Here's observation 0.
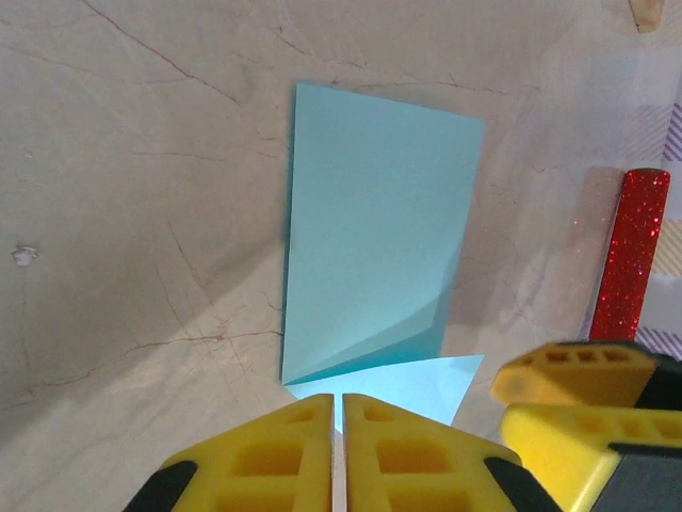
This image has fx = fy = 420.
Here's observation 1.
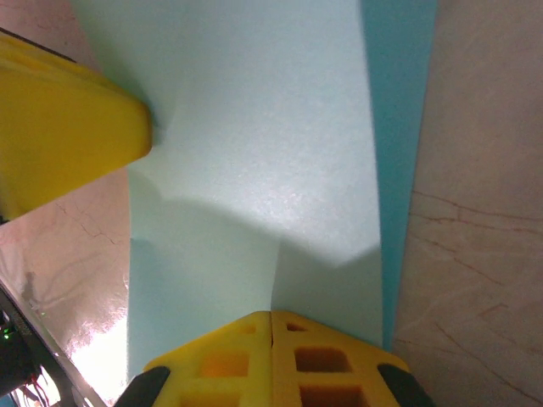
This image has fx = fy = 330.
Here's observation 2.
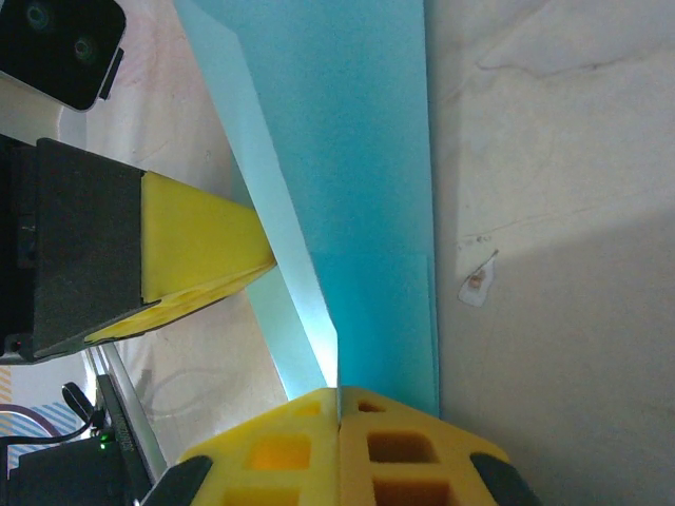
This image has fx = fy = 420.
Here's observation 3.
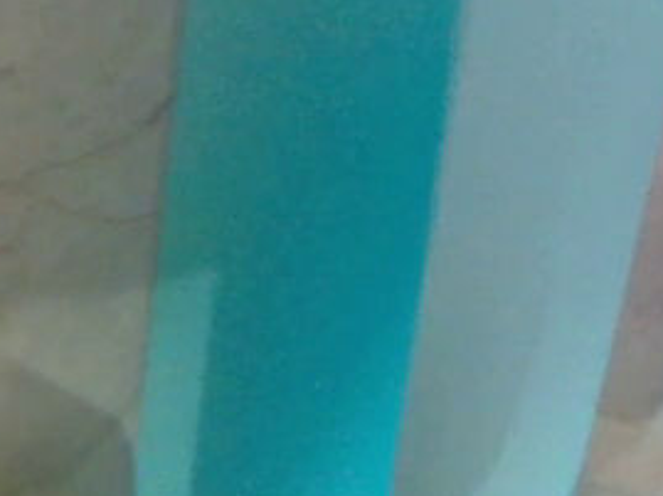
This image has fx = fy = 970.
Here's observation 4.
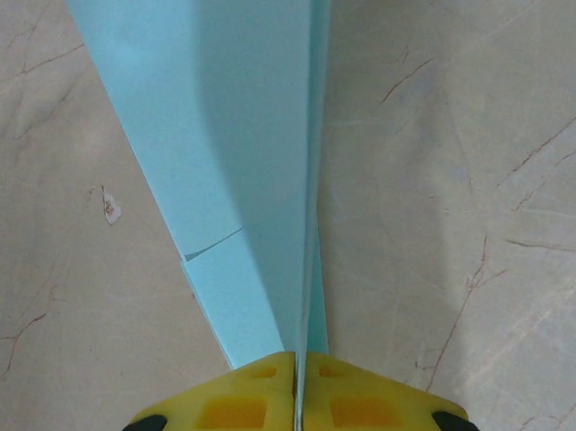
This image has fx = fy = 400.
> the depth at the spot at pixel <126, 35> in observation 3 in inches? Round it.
3
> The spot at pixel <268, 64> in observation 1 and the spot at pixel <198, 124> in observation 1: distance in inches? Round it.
1
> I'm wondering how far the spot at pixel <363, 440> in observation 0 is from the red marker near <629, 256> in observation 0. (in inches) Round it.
18
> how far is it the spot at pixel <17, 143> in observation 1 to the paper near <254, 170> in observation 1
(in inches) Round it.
2
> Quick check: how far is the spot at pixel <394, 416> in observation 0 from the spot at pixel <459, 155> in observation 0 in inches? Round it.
6
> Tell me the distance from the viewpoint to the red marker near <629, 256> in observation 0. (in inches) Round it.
17
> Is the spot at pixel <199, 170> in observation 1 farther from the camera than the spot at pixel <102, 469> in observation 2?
No.
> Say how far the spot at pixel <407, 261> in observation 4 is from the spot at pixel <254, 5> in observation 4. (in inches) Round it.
3
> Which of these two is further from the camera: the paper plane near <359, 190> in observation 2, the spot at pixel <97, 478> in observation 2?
spot at pixel <97, 478> in observation 2
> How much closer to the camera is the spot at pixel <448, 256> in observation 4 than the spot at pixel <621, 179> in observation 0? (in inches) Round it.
13
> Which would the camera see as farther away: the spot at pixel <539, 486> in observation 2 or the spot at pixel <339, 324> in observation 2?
spot at pixel <339, 324> in observation 2
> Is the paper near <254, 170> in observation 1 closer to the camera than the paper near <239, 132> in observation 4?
Yes.
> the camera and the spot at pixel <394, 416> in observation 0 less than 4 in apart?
Yes.
